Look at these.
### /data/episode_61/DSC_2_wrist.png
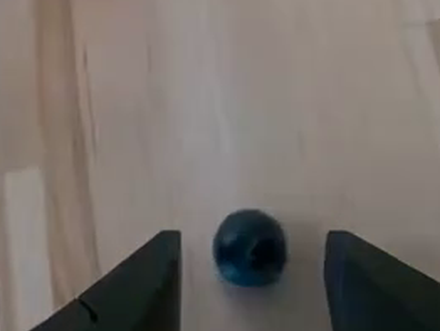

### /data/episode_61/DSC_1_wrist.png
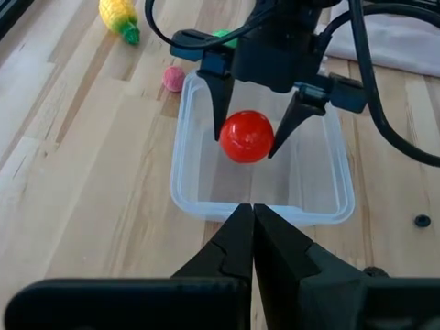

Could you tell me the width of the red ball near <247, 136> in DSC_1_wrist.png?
Approximately 2.3 in.

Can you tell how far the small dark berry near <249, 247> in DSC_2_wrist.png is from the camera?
About 4.2 in.

